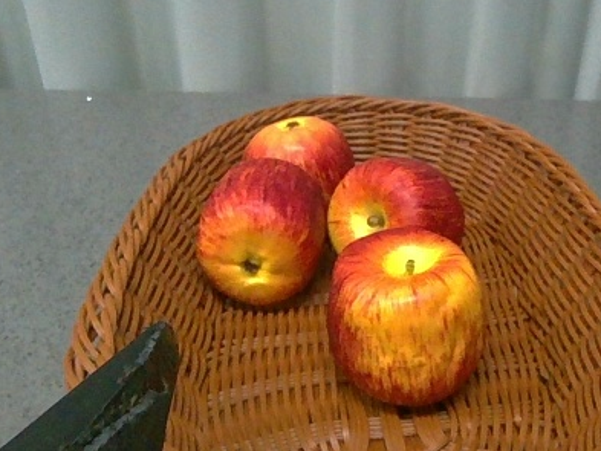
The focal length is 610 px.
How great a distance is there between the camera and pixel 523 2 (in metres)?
0.59

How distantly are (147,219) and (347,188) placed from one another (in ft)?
0.33

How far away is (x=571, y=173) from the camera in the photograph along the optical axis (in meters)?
0.33

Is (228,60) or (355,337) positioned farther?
(228,60)

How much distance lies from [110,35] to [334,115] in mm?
345

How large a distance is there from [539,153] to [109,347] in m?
0.26

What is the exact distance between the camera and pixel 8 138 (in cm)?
56.3

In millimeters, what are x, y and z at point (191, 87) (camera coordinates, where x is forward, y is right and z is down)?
(656, -113, -146)

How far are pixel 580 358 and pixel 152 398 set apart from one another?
222mm

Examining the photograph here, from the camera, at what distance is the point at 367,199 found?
309 mm

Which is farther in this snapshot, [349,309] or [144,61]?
[144,61]

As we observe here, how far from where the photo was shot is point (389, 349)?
0.24m

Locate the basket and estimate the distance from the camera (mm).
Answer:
(597, 334), 254 mm

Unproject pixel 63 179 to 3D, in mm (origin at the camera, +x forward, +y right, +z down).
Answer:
(490, -181, -36)

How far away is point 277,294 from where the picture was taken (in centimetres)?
31.6

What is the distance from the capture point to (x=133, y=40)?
0.68 meters

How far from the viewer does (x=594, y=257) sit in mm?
281

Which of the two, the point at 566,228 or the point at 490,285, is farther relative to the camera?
the point at 490,285
